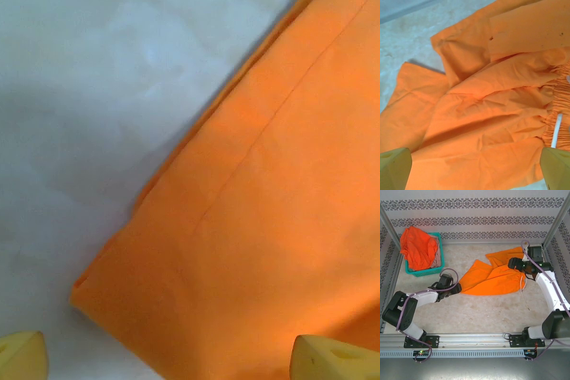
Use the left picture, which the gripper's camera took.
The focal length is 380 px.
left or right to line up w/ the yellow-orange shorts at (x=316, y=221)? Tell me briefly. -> Going by the photo, right.
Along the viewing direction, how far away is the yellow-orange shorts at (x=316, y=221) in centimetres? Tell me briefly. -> The yellow-orange shorts at (x=316, y=221) sits about 15.2 cm away.
